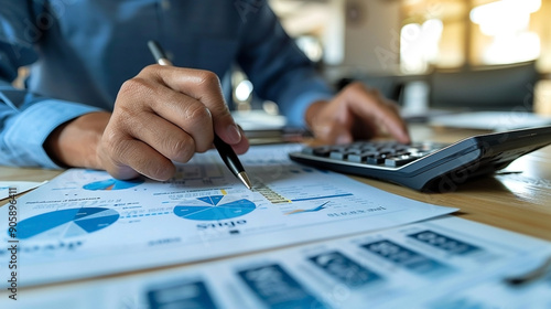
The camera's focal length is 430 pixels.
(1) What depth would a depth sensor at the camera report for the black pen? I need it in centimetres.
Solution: It's 30.6 centimeters away.
